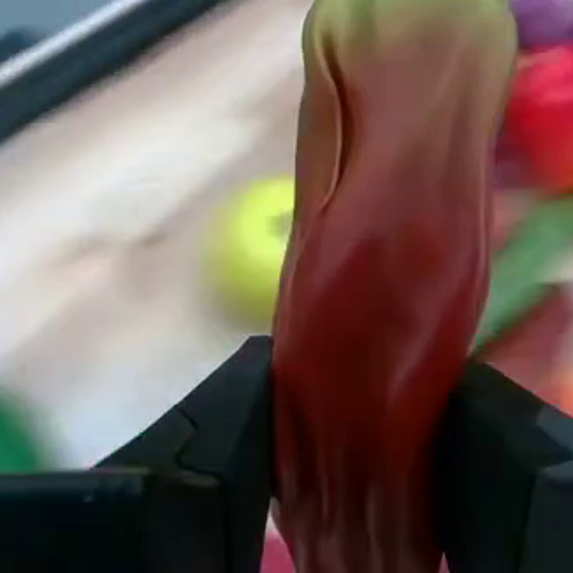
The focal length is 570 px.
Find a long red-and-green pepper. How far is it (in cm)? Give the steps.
Position in the image: (394, 204)
Endpoints: (287, 257), (488, 277)
Size in the image = √((488 − 287)² + (277 − 257)²) = 202 px
True size ≈ 2.9 cm
Depth = focal length × true size ÷ size in the image = 570 × 2.9 ÷ 202 = 8.2 cm
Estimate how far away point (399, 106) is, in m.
0.077
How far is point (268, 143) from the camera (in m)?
0.358
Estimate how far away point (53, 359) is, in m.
0.269
